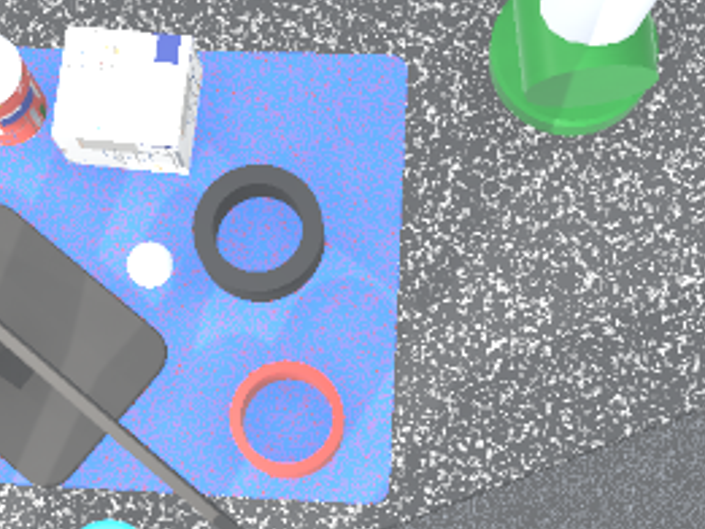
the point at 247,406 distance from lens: 1.51 m
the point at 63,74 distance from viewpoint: 1.49 m
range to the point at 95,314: 1.53 m
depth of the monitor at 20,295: 1.53 m
